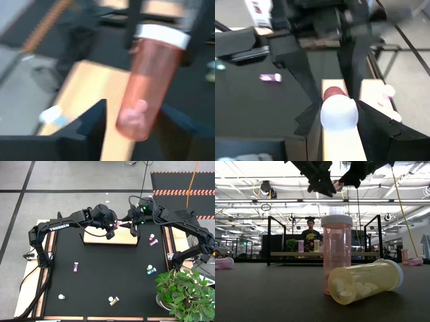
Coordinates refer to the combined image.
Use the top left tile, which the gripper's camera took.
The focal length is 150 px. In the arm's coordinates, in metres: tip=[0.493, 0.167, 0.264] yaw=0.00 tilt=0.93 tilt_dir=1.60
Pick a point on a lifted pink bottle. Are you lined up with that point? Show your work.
Lifted pink bottle: pixel (146, 89)
Spot straight below the gripper: (127, 107)
Offset right in the image: about 0.009 m
Offset up in the image: about -0.005 m, after correcting for the viewing angle (in raw pixels, the point is above the landing spot)
Image right, in the arm's axes = (cos(yaw), sin(yaw)) = (cos(0.00), sin(0.00)) = (1.000, 0.000)
Image up, in the arm's axes = (-sin(yaw), cos(yaw)) = (0.000, 1.000)
Move = offset right * image right + offset up * image up = 0.009 * (1.000, 0.000) + (-0.005) * (0.000, 1.000) = (0.009, -0.005) m
Target = tip + move = (0.493, 0.167) + (0.009, -0.005) = (0.502, 0.162) m
Distance to move = sqrt(0.009^2 + (-0.005)^2) = 0.010 m
Lined up (within 0.02 m)? 0.010 < 0.02, so yes
